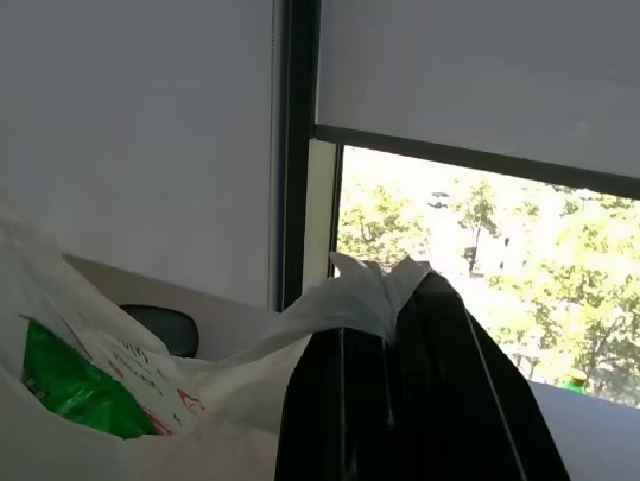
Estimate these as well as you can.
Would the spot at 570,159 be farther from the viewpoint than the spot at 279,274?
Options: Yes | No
No
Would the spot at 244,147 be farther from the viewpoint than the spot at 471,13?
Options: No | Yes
Yes
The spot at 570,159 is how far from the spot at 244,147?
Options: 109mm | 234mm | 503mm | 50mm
503mm
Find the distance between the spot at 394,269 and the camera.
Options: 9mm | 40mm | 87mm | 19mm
87mm
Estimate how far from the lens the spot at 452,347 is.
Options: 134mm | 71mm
71mm
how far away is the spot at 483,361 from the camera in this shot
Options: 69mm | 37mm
69mm
